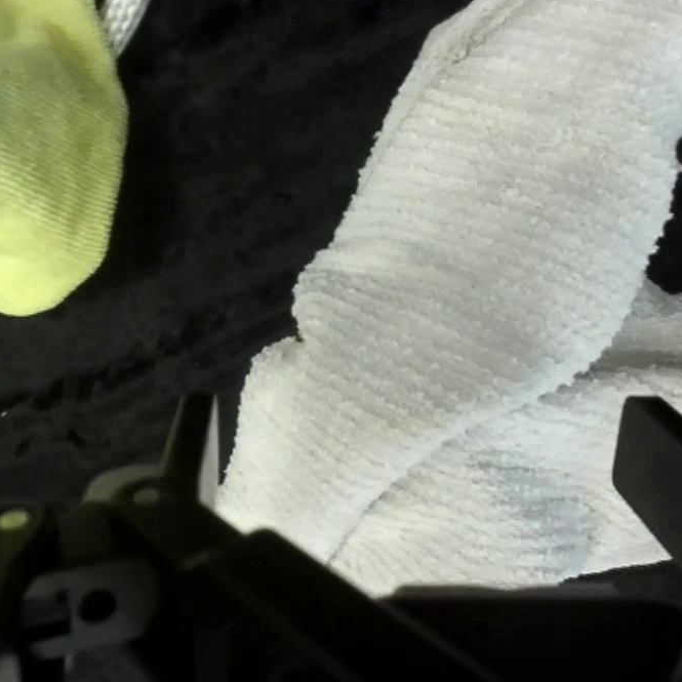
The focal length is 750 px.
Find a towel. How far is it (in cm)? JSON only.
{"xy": [432, 406], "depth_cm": 18.6}
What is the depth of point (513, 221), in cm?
19.3
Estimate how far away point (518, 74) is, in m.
0.20
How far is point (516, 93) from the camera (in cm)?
20.2
